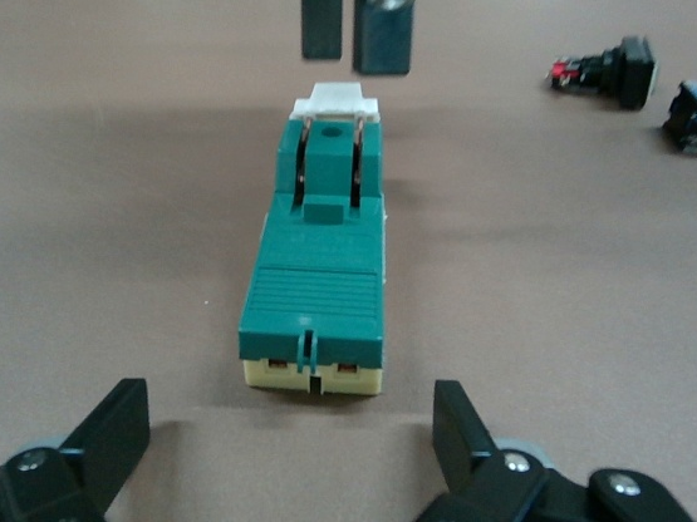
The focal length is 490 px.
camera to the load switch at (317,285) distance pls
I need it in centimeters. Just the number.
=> 15.6
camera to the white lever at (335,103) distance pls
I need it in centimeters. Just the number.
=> 21.7
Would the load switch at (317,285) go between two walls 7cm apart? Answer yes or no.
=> Yes
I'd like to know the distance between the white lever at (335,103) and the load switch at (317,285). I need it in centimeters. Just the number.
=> 9.6
